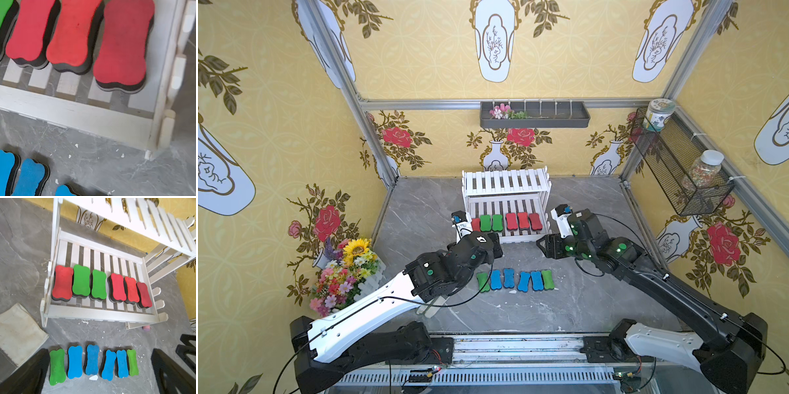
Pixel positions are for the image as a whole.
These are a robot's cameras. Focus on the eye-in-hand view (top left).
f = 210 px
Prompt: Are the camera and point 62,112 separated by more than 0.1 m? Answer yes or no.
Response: Yes

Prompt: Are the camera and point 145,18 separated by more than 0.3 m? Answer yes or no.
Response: No

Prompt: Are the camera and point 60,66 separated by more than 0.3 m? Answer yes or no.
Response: No

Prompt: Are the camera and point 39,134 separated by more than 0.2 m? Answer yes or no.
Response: Yes

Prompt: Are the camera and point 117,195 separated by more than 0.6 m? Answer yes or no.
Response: No

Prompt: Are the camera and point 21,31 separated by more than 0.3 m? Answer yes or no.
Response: No

